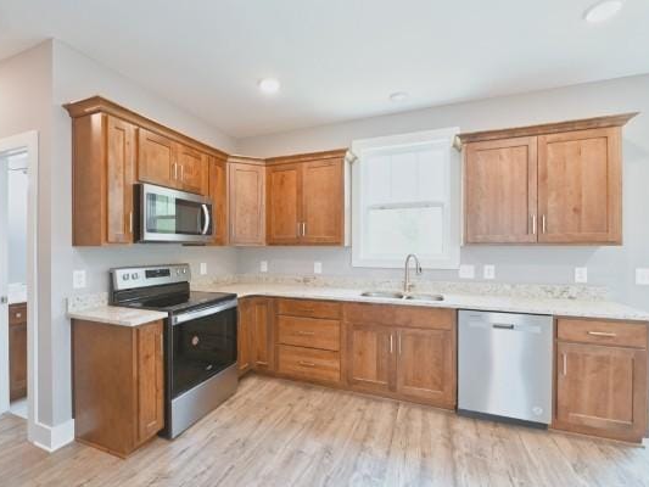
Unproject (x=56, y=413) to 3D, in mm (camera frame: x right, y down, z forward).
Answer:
(-1832, 1160, 2132)

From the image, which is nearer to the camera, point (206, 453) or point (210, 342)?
point (206, 453)

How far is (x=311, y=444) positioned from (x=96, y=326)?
1675 millimetres

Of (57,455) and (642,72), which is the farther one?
(642,72)

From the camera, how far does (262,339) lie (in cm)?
336

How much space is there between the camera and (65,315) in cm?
218

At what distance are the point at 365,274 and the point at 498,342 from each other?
1443mm

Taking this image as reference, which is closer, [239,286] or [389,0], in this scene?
[389,0]

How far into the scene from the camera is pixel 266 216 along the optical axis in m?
3.73

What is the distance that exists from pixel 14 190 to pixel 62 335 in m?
2.20

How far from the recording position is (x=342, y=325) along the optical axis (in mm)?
3065

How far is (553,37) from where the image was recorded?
2275 mm

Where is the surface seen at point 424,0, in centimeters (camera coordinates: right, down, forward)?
(57, -139, 189)

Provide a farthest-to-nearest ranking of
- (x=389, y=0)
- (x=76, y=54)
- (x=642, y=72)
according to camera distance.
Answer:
(x=642, y=72), (x=76, y=54), (x=389, y=0)

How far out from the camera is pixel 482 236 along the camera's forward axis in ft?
9.61

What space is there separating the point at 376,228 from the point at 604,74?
7.53 ft

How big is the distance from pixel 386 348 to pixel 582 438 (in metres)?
1.46

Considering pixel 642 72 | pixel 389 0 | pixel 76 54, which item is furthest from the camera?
pixel 642 72

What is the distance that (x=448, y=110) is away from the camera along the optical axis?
3324 mm

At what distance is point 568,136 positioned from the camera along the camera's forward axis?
2.67 m

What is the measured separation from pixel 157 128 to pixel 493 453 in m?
3.40

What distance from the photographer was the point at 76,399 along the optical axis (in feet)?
7.26

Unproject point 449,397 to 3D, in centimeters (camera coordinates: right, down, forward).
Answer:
(103, 127, 272)
